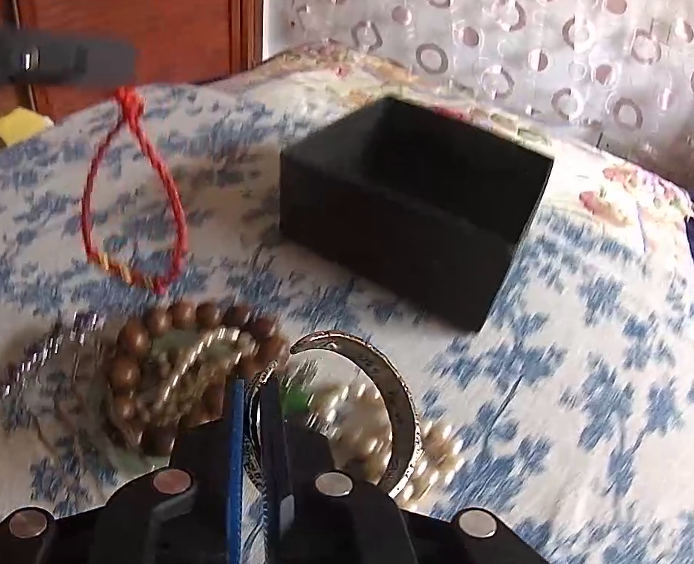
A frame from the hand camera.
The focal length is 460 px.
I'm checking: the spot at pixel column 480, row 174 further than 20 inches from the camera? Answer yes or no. No
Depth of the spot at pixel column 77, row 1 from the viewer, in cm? 71.6
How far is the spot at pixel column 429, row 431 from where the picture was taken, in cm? 18.5
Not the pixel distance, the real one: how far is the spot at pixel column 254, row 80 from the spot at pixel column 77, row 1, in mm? 524
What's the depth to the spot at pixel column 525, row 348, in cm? 23.0
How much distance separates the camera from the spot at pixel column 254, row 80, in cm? 113.7
